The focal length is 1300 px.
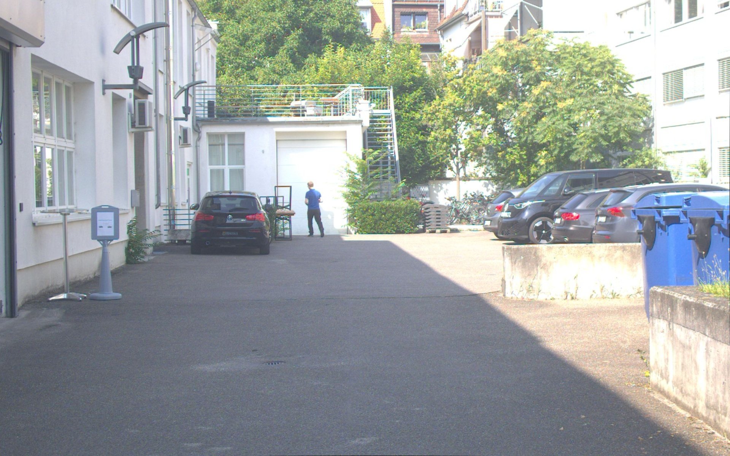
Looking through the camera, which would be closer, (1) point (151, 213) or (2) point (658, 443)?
(2) point (658, 443)

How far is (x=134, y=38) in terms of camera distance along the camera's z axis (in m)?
24.3

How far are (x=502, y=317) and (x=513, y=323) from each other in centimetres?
43

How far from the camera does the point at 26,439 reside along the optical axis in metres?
8.18

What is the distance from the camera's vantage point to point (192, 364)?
1174cm

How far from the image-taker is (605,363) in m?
11.0

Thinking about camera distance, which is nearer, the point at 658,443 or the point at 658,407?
the point at 658,443

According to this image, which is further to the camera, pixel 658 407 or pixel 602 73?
pixel 602 73

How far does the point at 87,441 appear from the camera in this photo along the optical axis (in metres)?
8.10

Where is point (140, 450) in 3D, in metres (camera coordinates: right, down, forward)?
(-1.32, 1.34, 7.75)

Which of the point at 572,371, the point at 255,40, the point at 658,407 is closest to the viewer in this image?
the point at 658,407

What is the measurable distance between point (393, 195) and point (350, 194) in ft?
19.0

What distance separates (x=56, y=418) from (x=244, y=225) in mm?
19706

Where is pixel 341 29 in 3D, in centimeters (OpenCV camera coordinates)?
(-119, -1113, 7536)

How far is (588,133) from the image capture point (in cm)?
4908

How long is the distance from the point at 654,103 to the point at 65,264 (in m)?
37.8

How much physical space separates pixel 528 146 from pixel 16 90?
125ft

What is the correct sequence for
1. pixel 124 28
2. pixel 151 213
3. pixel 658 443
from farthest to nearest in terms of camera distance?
1. pixel 151 213
2. pixel 124 28
3. pixel 658 443

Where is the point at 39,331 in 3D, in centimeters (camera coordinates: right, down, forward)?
(-368, 123, 1487)

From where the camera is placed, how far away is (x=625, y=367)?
1060 cm

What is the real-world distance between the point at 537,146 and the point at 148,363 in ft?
134

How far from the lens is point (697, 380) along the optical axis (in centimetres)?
804

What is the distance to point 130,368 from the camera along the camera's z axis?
1166 cm
